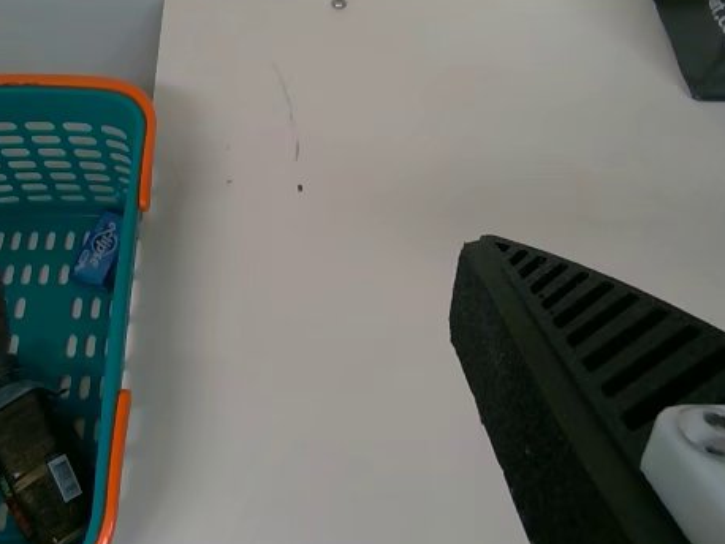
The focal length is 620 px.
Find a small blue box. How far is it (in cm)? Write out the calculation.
Position in the image: (98, 250)
Opposite edges: (89, 284), (108, 212)
Apparent size = sqrt((108 - 89)^2 + (284 - 212)^2) = 74 px
Physical size: about 7.6 cm
Distance from the camera = focal length * physical size / apparent size = 620 * 7.6 / 74 = 63.7 cm
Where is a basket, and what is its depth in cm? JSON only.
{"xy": [117, 320], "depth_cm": 39.4}
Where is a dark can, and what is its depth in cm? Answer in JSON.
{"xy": [35, 467], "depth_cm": 47.4}
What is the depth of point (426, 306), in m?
0.460
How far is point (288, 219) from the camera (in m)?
0.494
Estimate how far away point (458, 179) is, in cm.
51.0
